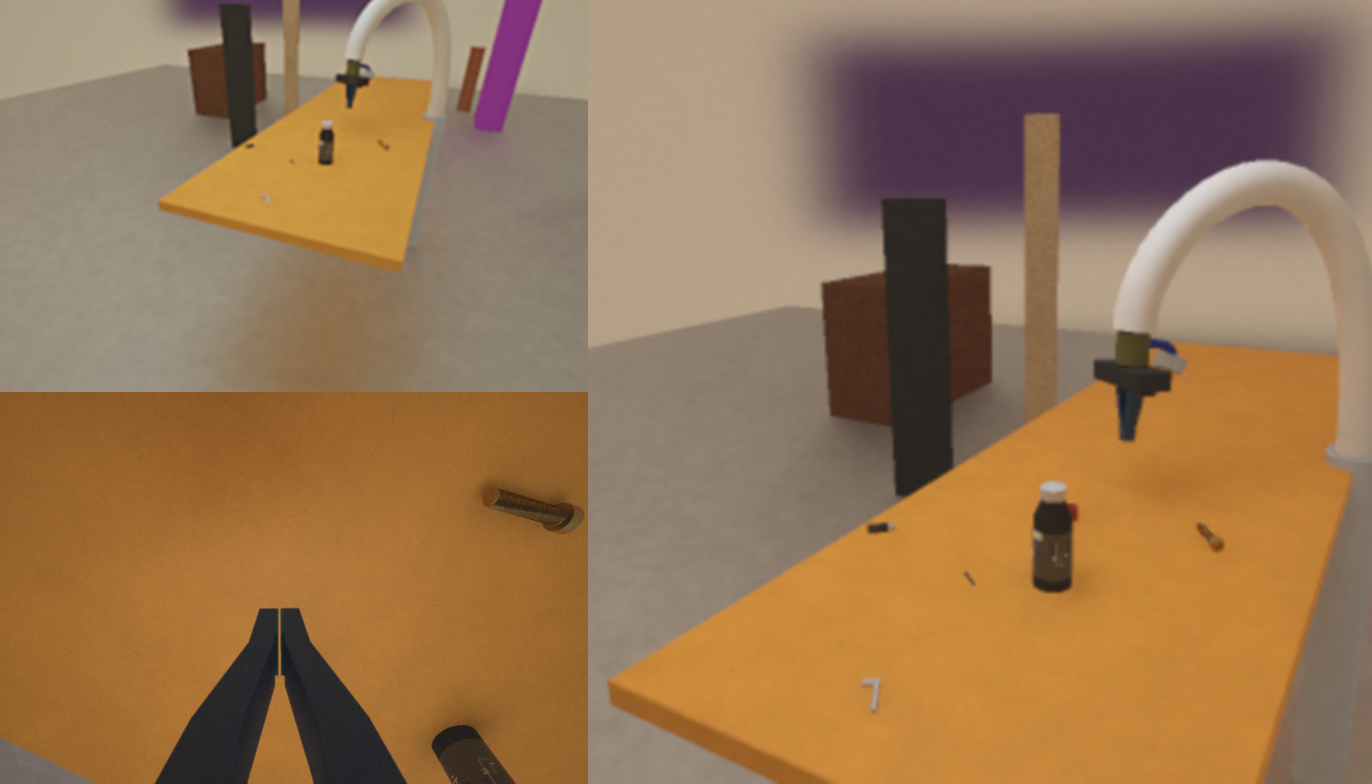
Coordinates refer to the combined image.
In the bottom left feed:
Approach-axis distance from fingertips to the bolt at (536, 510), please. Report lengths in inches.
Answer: Around 3.3 in.
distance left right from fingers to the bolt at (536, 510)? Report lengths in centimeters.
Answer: Right by 15.9 cm.
